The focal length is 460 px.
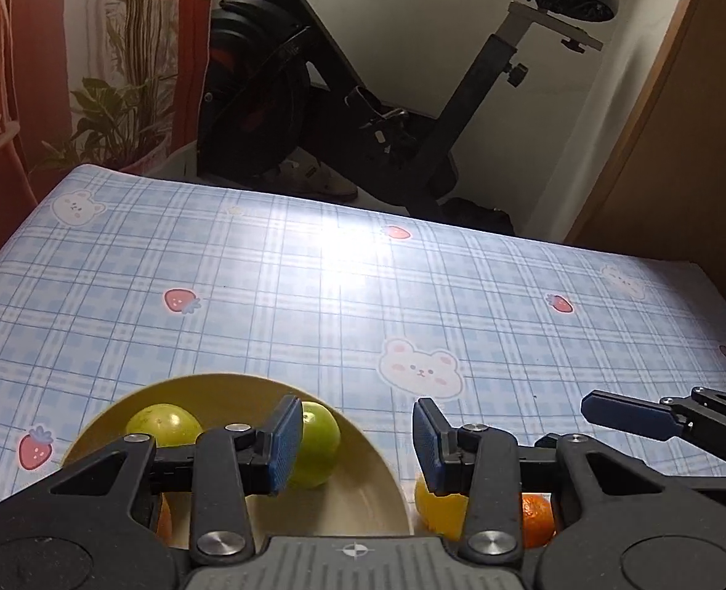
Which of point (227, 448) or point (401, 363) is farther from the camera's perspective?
point (401, 363)

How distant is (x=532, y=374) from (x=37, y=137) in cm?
80.4

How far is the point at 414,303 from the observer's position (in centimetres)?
38.2

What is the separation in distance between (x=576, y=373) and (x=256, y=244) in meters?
0.301

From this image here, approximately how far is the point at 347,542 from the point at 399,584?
0.012 metres

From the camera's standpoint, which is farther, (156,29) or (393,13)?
(393,13)

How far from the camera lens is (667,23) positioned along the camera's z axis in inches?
20.00

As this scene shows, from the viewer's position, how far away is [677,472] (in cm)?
30.3

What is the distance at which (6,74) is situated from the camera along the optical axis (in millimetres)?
480

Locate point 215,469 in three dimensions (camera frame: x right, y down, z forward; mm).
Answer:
(-28, 34, 81)

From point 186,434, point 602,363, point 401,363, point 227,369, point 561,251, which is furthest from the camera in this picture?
point 561,251

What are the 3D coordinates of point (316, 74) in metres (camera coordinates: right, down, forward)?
(-0.114, -0.541, 1.035)

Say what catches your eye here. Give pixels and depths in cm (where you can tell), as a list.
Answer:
- lemon (440,510): 22.4 cm
- orange (537,510)
- plate (366,473): 24.8 cm

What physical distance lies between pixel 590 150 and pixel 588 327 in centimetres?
55.1

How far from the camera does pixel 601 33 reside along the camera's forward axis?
872 mm

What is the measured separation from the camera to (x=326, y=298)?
0.365m

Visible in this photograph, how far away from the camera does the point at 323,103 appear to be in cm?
102.2

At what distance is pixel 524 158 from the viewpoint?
120.7 cm
